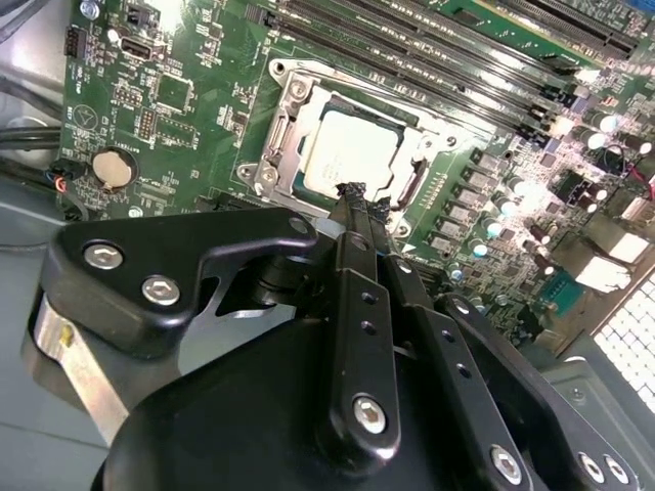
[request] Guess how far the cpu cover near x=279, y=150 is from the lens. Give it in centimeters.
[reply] 20.7 cm.
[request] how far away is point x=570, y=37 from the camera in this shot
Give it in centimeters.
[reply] 18.1 cm.
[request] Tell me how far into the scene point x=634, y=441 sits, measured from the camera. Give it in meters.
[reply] 0.182 m.
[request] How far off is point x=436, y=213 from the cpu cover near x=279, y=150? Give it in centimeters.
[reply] 9.4 cm.
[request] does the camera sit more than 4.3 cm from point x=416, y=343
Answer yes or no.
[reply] Yes.
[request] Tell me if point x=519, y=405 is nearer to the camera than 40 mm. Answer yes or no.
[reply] No.
